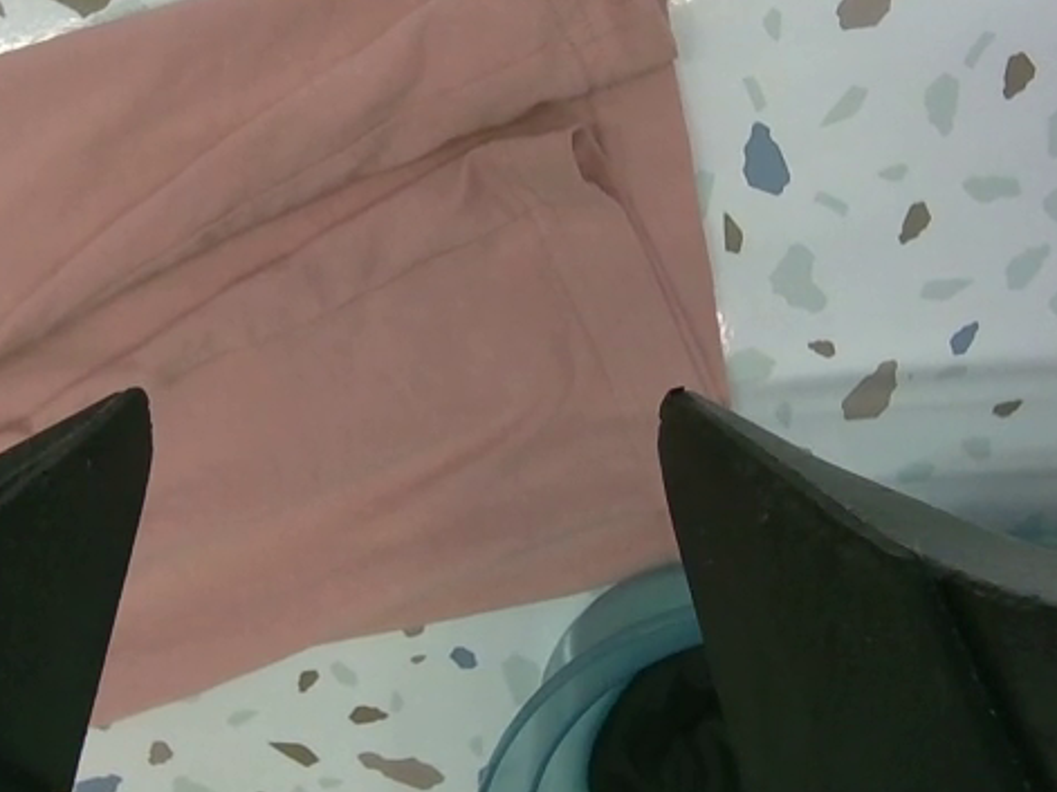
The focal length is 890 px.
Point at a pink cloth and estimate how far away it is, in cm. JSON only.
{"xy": [261, 339], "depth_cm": 28.2}
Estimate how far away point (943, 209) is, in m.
0.261
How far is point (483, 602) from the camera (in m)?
0.300
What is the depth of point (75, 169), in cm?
27.1
